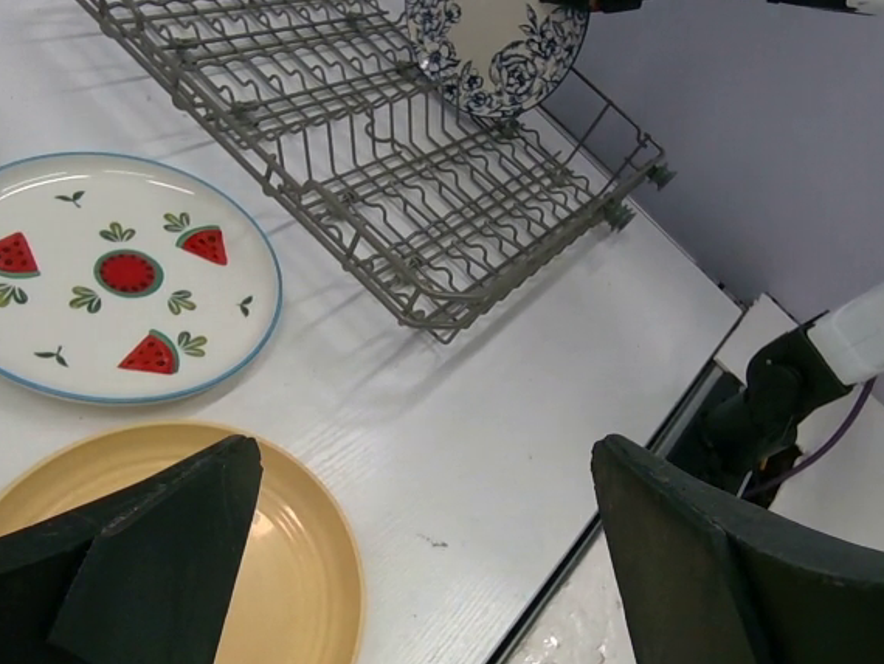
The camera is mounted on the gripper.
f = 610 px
> The fruit plate near (115, 281), the yellow plate near (287, 649): which is nearer to the fingertips? Tell me briefly.
Looks like the yellow plate.
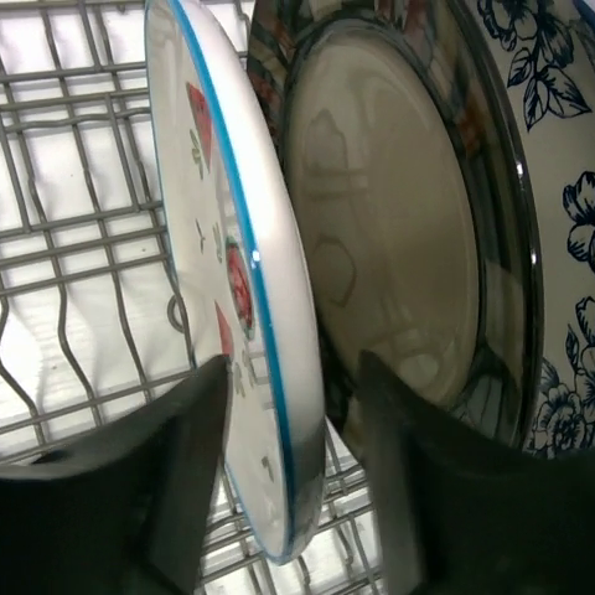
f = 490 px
> The floral plate near (590, 135), the dish rack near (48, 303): which is nearer to the fingertips? Tell me briefly.
Looks like the floral plate.
